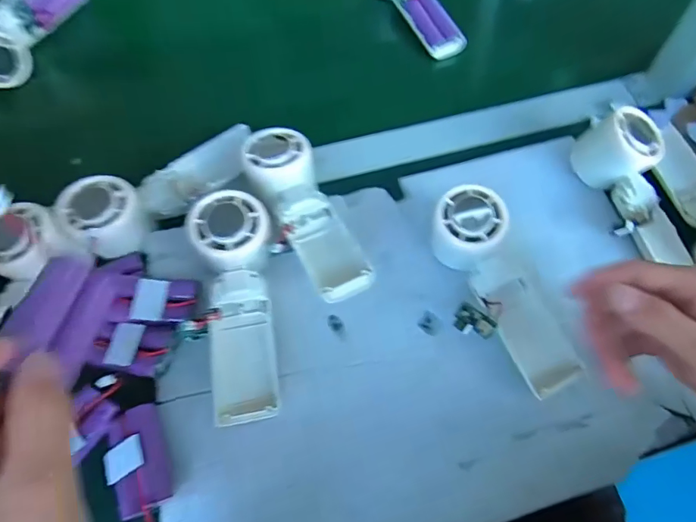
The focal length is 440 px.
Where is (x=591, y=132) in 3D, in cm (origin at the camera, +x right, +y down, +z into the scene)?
(22.6, -11.9, 38.7)

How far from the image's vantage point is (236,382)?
0.330 m

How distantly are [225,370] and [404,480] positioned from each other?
0.493 ft

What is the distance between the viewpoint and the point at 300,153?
371 millimetres

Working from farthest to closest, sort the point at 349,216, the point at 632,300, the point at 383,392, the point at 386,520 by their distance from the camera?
the point at 349,216 > the point at 383,392 > the point at 386,520 > the point at 632,300

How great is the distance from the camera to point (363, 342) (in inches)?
14.03

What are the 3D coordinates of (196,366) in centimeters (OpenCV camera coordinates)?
(-10.9, 7.7, 34.1)

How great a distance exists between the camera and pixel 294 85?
98.2 centimetres

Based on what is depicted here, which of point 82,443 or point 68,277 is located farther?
point 82,443

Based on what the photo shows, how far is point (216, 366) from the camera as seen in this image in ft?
1.082

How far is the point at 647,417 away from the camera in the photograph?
29.9 centimetres

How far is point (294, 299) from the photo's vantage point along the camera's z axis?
14.12 inches

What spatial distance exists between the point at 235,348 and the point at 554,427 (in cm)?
24.1

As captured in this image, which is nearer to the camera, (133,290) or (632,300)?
(632,300)

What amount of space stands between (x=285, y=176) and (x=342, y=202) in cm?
6.0

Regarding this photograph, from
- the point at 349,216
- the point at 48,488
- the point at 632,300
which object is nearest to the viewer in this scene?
the point at 48,488

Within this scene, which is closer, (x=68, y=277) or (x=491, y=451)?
(x=68, y=277)

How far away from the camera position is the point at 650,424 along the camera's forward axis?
298mm

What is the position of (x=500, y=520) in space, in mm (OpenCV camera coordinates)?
(104, 175, 293)

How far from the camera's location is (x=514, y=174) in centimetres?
39.0

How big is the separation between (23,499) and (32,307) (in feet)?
0.284

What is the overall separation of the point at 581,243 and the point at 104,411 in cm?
39.7

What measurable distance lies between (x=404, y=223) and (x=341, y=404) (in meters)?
0.160
